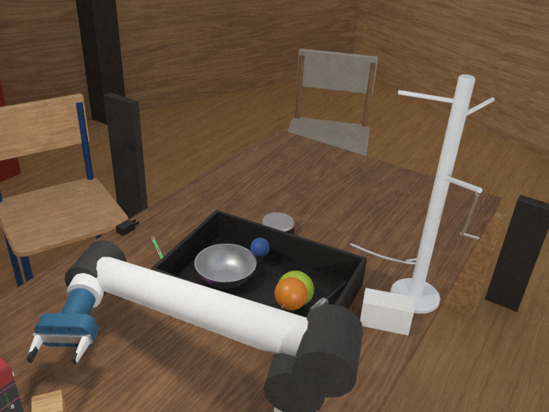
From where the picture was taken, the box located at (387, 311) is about 4 ft away.
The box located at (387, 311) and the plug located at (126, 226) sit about 2 ft from each other.
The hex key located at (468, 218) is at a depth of 3 ft.
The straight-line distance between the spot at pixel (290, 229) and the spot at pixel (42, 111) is 4 ft.
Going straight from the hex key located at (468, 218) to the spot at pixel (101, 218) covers 5 ft.
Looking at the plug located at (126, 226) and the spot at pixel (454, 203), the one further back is the spot at pixel (454, 203).
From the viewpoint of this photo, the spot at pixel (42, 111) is 7 ft away.
